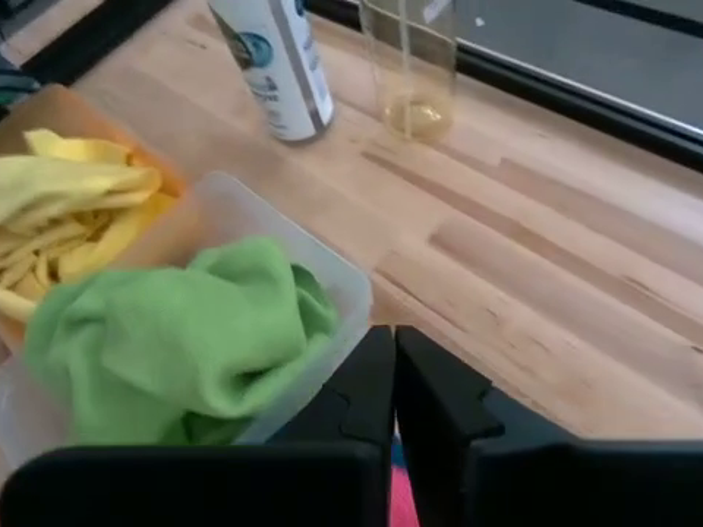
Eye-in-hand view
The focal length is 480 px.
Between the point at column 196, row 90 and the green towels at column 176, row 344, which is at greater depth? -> The point at column 196, row 90
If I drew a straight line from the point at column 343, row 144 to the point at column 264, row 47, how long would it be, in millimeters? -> 128 mm
